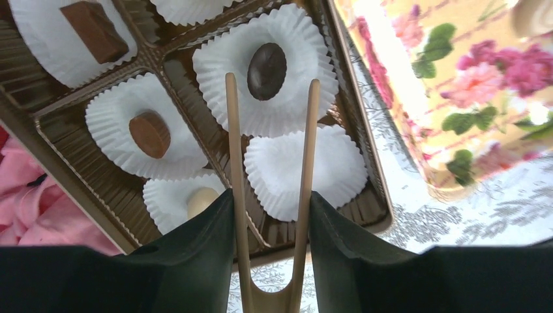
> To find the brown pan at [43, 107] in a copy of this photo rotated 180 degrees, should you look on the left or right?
right
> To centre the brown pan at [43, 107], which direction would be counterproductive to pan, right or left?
right
